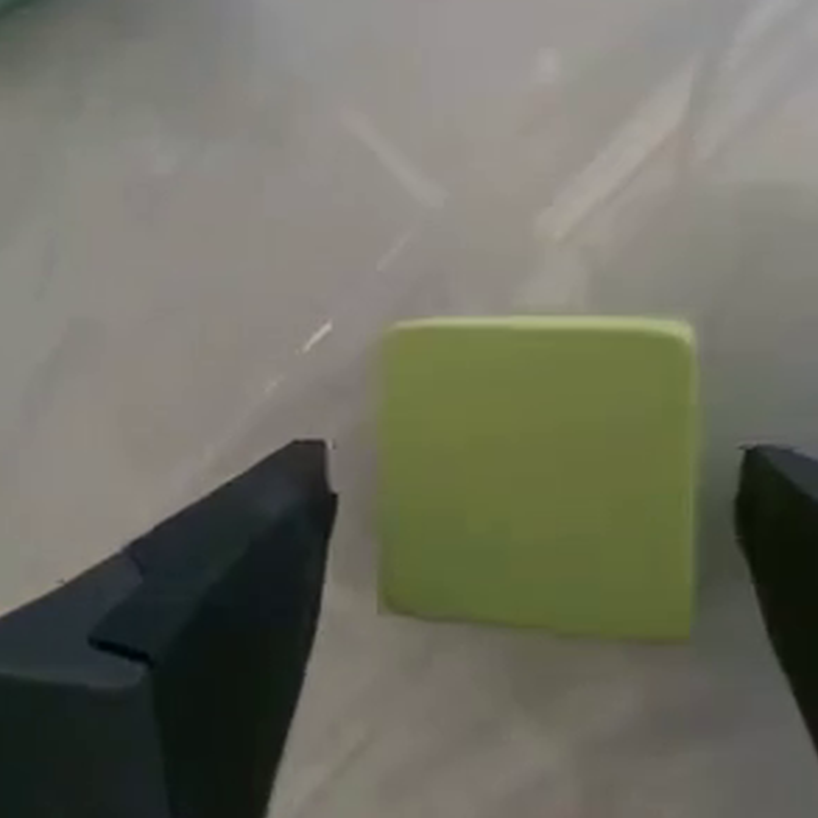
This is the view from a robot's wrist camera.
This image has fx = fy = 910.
- what is distance of the yellow-green block at (537, 411) to the camera
In cm, please.
- 8.6cm
- How much jaw opening does the yellow-green block at (537, 411) require? In cm, please.
- 3.0cm
